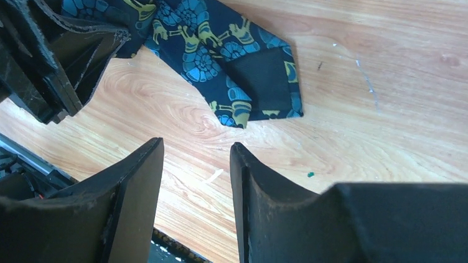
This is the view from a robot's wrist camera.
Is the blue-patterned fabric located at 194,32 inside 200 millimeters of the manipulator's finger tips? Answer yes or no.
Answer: yes
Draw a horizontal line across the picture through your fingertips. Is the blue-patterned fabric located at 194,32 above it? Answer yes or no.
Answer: yes
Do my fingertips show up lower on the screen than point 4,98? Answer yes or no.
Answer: yes
